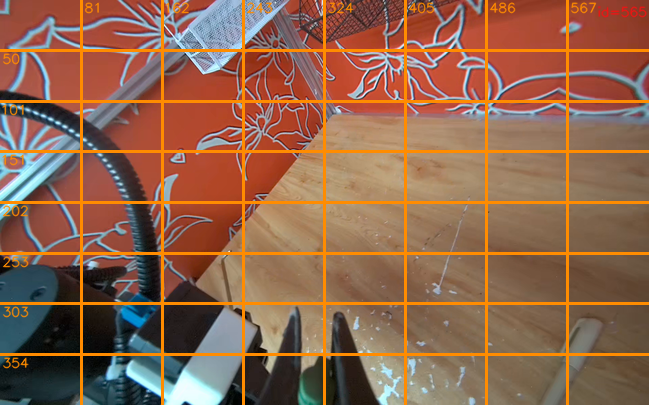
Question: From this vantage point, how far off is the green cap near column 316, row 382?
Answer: The green cap near column 316, row 382 lies at roughly 7.1 centimetres from the camera.

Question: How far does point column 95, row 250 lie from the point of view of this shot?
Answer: The distance from the camera to point column 95, row 250 is 55.9 centimetres.

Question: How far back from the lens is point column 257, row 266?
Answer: Point column 257, row 266 sits 58.9 centimetres from the camera.

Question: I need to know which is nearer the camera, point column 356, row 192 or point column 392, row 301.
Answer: For point column 356, row 192 versus point column 392, row 301, closer to the camera is point column 392, row 301.

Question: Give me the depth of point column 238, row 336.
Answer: Point column 238, row 336 has a depth from the camera of 10.9 centimetres.

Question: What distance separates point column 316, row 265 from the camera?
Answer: Looking through the camera, point column 316, row 265 is about 49.6 centimetres away.

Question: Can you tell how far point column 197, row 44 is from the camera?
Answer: From the viewpoint of this photo, point column 197, row 44 is 48.8 centimetres away.

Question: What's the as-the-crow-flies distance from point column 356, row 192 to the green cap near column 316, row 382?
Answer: The actual distance between point column 356, row 192 and the green cap near column 316, row 382 is close to 50.4 centimetres.

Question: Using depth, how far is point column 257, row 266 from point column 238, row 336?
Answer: The segment joining point column 257, row 266 and point column 238, row 336 has a length of 50.6 centimetres.

